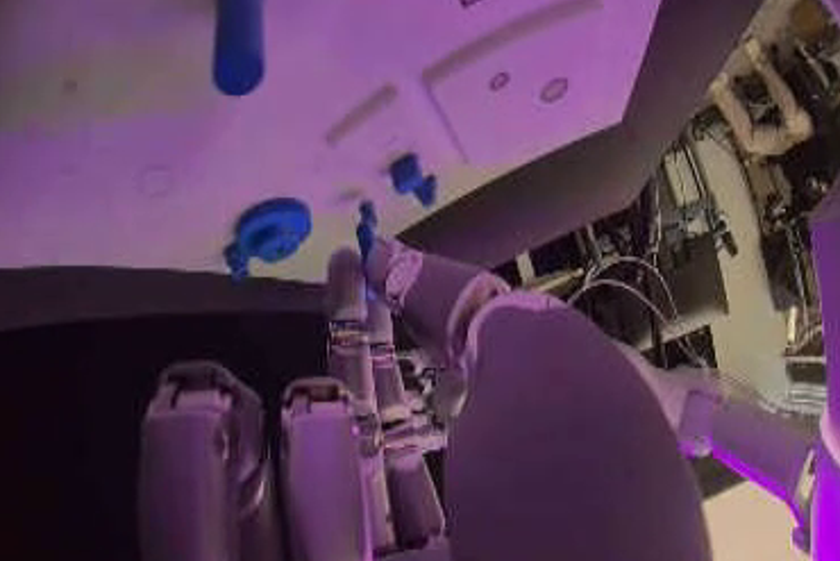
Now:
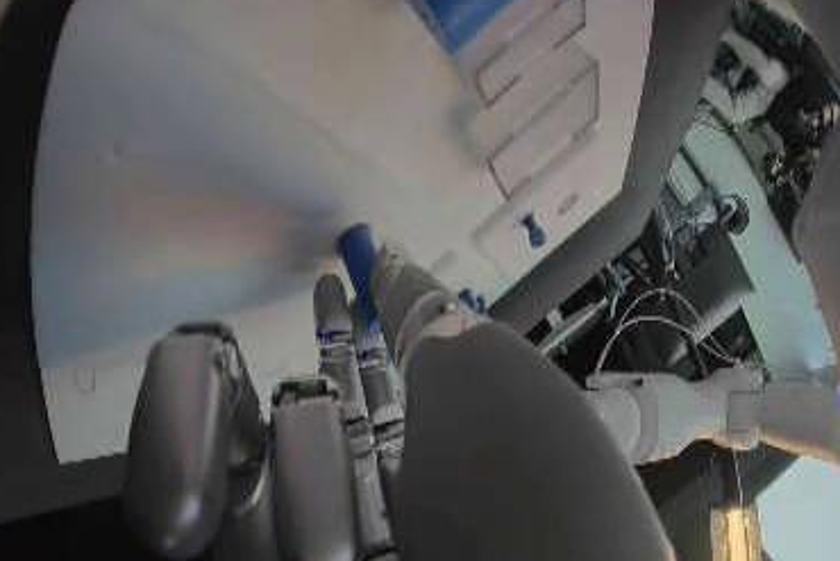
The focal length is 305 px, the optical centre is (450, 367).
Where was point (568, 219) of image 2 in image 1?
[553, 115]
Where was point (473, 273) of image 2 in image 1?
[422, 133]
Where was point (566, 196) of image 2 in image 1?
[553, 78]
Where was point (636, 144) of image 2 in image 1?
[647, 66]
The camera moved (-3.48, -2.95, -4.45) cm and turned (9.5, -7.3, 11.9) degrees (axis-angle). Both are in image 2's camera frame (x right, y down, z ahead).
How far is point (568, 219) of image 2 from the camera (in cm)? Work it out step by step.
Same point in image 1: (553, 115)
Lens distortion: too large to triangulate
Estimated depth ≈ 27.9 cm
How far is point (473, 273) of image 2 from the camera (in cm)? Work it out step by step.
Same point in image 1: (422, 133)
Lens distortion: too large to triangulate
Estimated depth ≈ 25.9 cm
